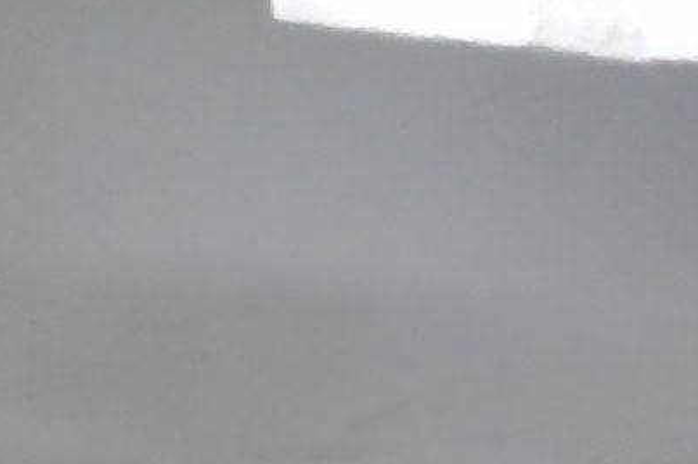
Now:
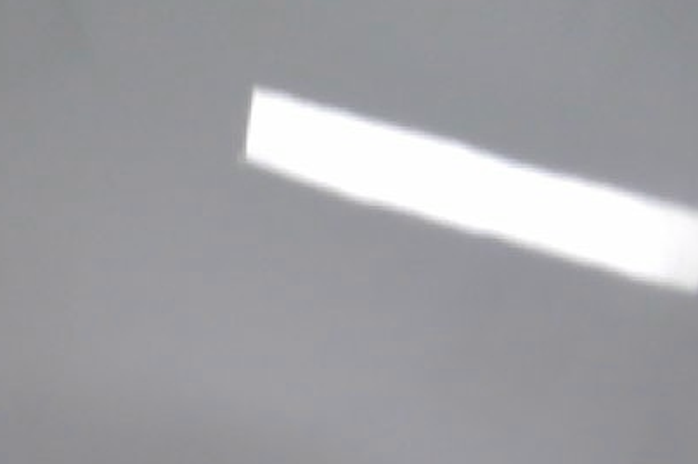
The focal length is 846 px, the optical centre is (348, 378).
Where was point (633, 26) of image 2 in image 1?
out of view
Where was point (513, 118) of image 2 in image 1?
out of view
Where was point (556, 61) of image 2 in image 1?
out of view
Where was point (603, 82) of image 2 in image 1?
out of view
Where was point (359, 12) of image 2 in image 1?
out of view
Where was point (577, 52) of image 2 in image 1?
out of view
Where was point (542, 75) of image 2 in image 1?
out of view
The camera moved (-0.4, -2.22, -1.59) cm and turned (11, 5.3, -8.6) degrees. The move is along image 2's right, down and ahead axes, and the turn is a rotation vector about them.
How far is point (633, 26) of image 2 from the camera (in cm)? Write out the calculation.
In image 1: out of view, so can't triangulate
Depth by eye ≈ 20.4 cm
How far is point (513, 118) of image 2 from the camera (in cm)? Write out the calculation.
In image 1: out of view, so can't triangulate
Depth by eye ≈ 19.9 cm
